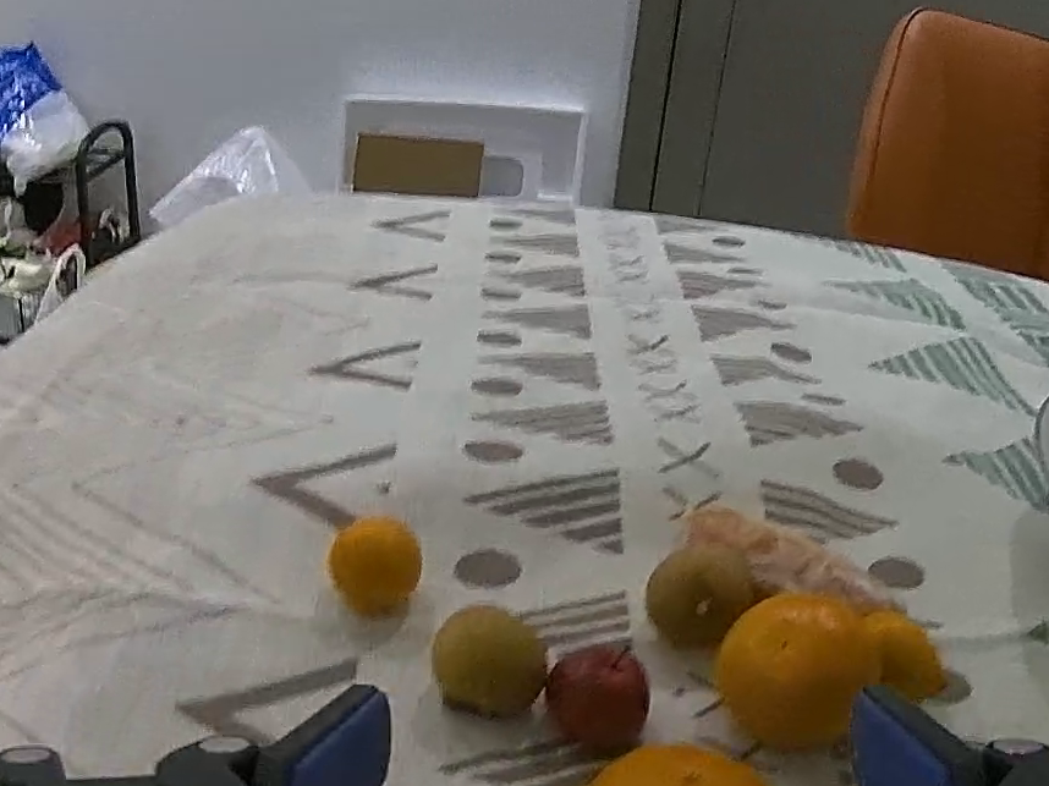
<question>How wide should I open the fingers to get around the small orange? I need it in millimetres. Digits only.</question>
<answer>26</answer>
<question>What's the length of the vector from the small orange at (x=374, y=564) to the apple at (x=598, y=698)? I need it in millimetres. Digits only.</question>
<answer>70</answer>
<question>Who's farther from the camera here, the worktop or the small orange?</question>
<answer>worktop</answer>
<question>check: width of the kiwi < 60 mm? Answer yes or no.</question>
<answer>Yes.</answer>
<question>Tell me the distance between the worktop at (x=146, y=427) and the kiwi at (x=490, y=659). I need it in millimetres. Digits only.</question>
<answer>168</answer>
